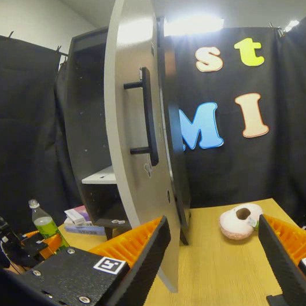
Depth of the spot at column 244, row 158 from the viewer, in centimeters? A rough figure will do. 90 cm
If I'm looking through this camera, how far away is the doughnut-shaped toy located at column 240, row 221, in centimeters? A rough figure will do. 59 cm
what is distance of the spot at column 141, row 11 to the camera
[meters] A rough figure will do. 0.27 m
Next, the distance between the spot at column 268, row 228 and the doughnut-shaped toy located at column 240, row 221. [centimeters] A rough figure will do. 58 cm
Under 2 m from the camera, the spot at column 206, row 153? Yes
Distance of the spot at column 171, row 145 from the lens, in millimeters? 532 mm
